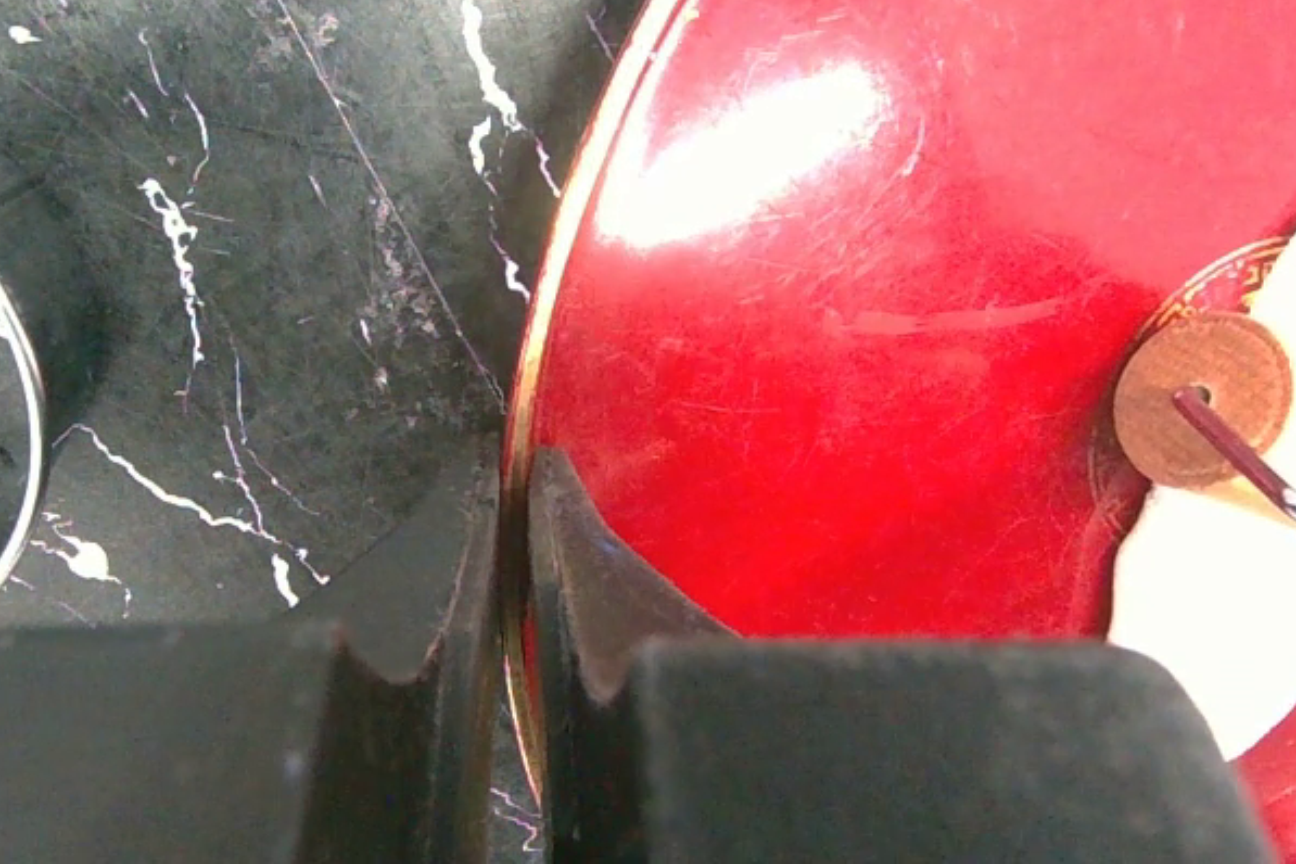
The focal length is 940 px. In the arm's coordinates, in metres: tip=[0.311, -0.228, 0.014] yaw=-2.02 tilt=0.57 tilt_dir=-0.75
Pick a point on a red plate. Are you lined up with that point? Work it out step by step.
Red plate: pixel (1025, 55)
Spot straight below the gripper: (509, 459)
Offset right in the picture ≈ 0.081 m
Offset up in the picture ≈ 0.062 m
Picture right, in the arm's axes = (cos(yaw), sin(yaw)) = (cos(-2.02), sin(-2.02)) = (-0.434, -0.901)
Picture up, in the arm's axes = (-sin(yaw), cos(yaw)) = (0.901, -0.434)
Move = offset right · picture right + offset up · picture up = 0.081 · (-0.434, -0.901) + 0.062 · (0.901, -0.434) = (0.021, -0.100) m
Goal = tip + move = (0.311, -0.228) + (0.021, -0.100) = (0.332, -0.328) m
Distance to move = √(0.021² + (-0.100)²) = 0.102 m
Lined up (within 0.02 m)? 0.102 ≥ 0.02, so no
